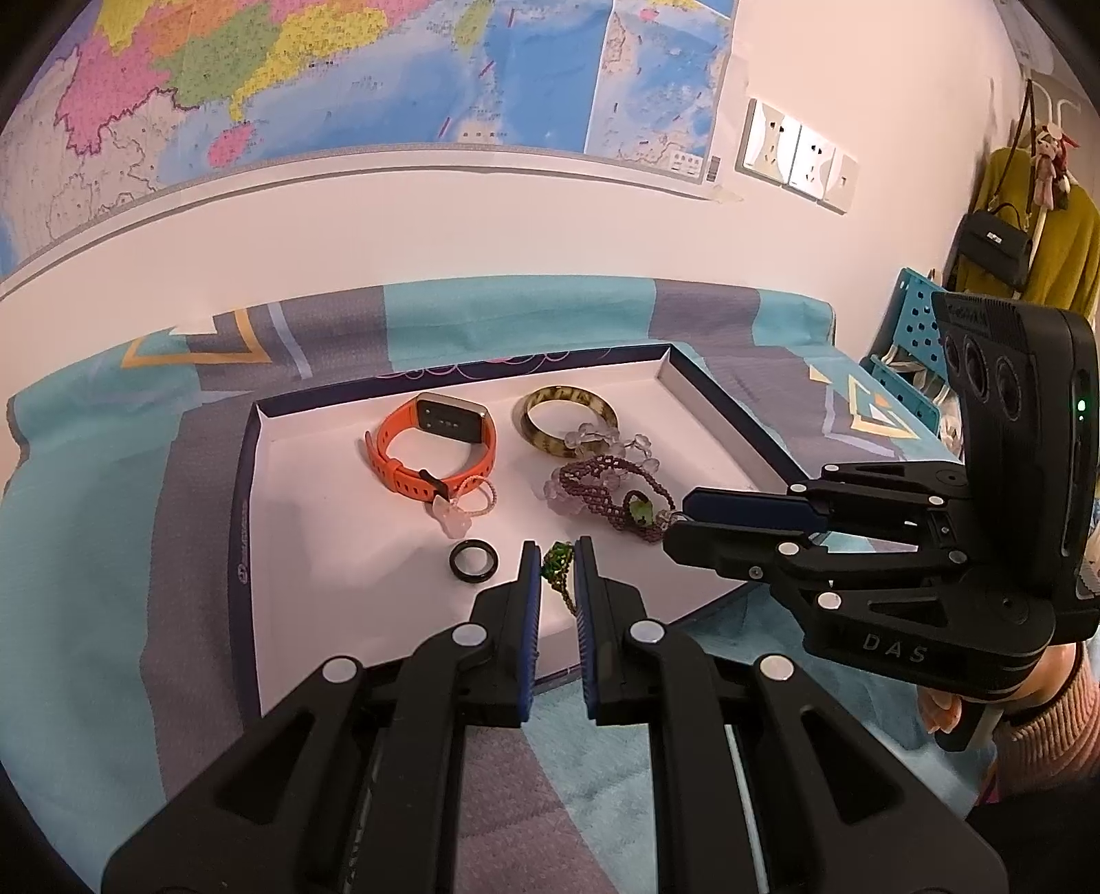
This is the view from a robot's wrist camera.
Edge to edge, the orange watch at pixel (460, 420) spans 6.8 cm.
